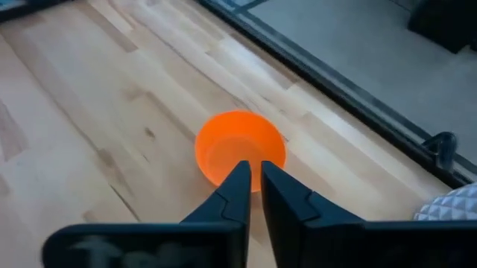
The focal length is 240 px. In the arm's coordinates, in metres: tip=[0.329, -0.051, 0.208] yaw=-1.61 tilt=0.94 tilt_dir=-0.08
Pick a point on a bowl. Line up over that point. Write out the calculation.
Bowl: pixel (240, 147)
Going straight down, the gripper lands at: (235, 246)
Gap right in the image: about 0.005 m
Gap up in the image: about 0.136 m
Image right, in the arm's axes = (cos(yaw), sin(yaw)) = (cos(-1.61), sin(-1.61)) = (-0.039, -0.999)
Image up, in the arm's axes = (-sin(yaw), cos(yaw)) = (0.999, -0.039)
Move = gap right * image right + gap up * image up = 0.005 * (-0.039, -0.999) + 0.136 * (0.999, -0.039) = (0.136, -0.010) m
Goal = tip + move = (0.329, -0.051) + (0.136, -0.010) = (0.465, -0.061) m
Length of the move = sqrt(0.136^2 + (-0.010)^2) = 0.136 m
Lined up already (within 0.02 m)? 0.136 >= 0.02, so no
